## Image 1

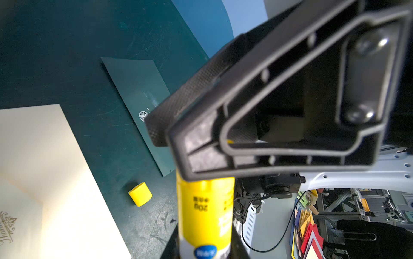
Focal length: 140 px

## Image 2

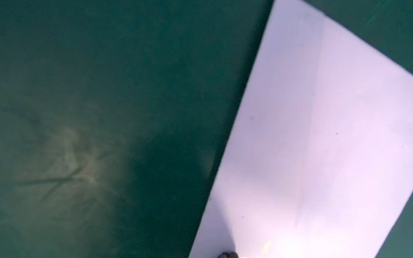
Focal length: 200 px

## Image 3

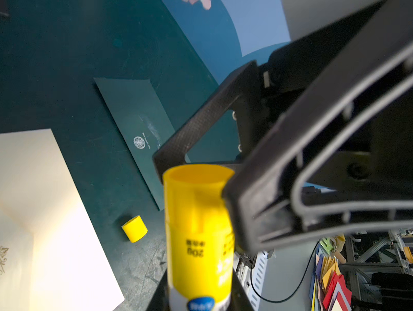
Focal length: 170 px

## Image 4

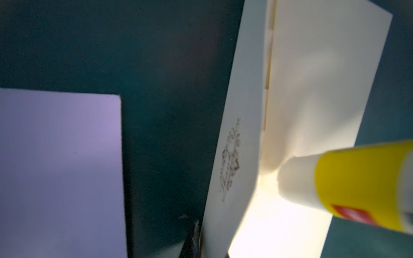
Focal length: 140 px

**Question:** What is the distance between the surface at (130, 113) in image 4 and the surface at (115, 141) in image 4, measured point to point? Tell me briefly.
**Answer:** The distance is about 1.7 centimetres.

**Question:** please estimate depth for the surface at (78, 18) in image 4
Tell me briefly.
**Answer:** The surface at (78, 18) in image 4 sits about 7.0 centimetres away.

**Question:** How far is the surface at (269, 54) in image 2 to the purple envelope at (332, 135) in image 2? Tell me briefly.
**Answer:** About 4.4 centimetres, straight-line.

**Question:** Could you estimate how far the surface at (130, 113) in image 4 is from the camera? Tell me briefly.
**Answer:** About 8.0 centimetres from the camera.

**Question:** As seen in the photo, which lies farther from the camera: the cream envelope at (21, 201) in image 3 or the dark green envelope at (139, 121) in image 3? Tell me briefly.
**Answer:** That's the dark green envelope.

